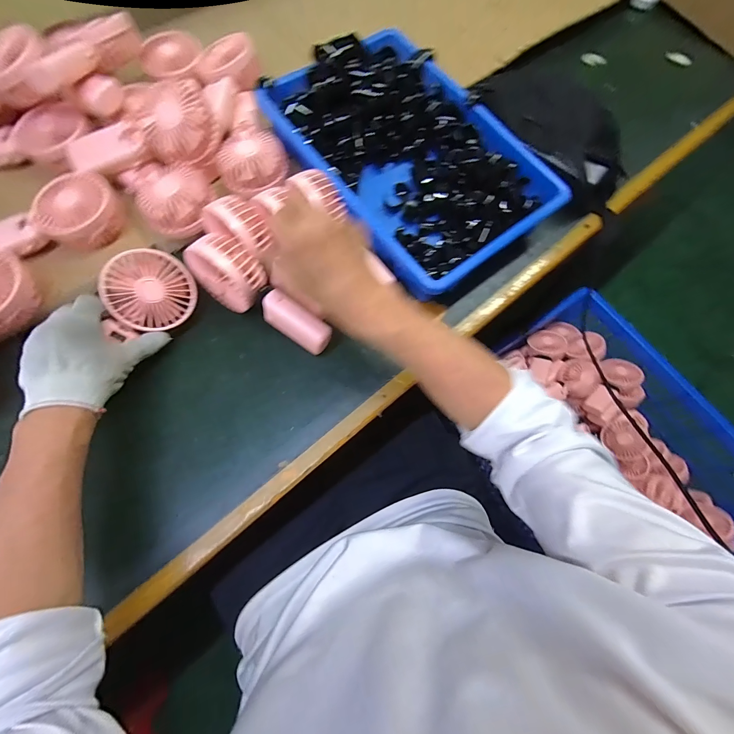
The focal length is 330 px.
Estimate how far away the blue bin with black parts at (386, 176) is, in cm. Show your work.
Endpoints: (290, 72), (469, 277)
Real size ≈ 36.7 cm
Size in the image = √((469 − 290)² + (277 − 72)²) = 272 px
Distance = focal length × real size / size in the image = 330 × 36.7 / 272 = 44.5 cm
